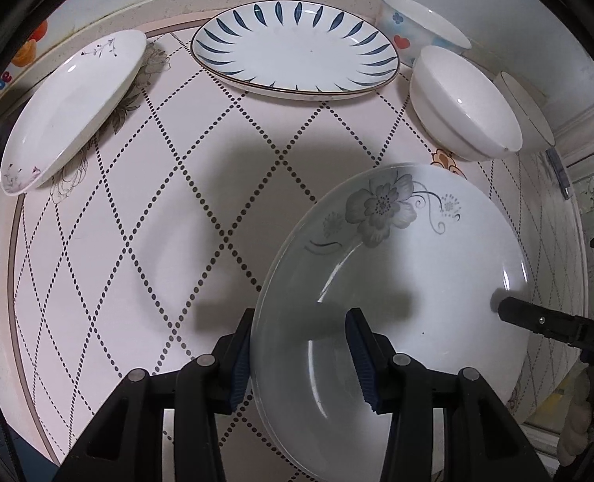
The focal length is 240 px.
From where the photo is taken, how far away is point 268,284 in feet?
0.327

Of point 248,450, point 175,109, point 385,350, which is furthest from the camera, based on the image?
point 175,109

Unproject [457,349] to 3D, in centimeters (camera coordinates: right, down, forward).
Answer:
(11.8, 7.9, 13.5)

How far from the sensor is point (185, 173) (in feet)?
0.458

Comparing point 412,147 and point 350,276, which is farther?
point 412,147

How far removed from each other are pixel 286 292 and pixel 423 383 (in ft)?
0.226

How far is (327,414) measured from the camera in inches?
4.44

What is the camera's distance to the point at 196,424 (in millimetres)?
46

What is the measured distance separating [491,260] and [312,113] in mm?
174

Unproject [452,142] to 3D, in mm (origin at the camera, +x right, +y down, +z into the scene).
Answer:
(118, -77, 147)

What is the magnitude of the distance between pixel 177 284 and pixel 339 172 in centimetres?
12.2

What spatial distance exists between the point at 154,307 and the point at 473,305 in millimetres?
217

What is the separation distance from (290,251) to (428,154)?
14.8 cm

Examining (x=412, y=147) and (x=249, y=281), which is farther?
(x=412, y=147)

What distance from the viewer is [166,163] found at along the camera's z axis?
0.140m

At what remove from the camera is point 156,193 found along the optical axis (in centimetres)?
13.5

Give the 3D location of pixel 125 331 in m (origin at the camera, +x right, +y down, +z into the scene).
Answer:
(-0.107, 0.055, 0.115)

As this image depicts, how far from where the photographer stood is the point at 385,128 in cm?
16.7

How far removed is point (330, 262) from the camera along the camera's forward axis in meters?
0.124

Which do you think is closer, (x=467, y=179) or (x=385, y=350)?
(x=385, y=350)

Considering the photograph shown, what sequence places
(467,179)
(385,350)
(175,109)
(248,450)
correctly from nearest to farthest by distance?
(385,350), (248,450), (175,109), (467,179)

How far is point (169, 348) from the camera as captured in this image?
117mm
